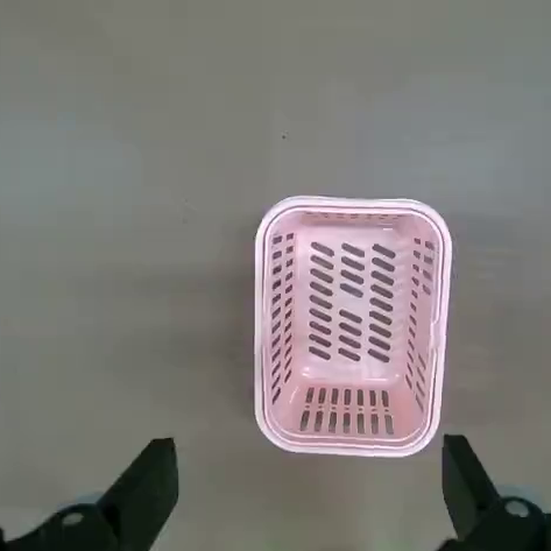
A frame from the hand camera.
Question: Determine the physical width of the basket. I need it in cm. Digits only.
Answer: 19.6

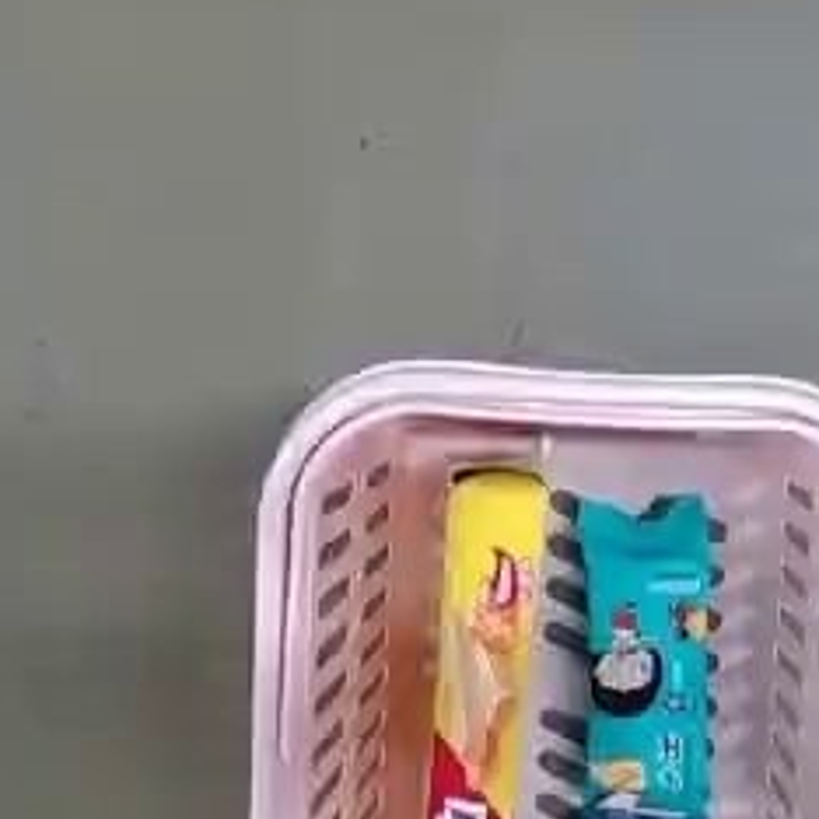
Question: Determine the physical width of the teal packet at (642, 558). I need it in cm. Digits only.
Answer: 4.3

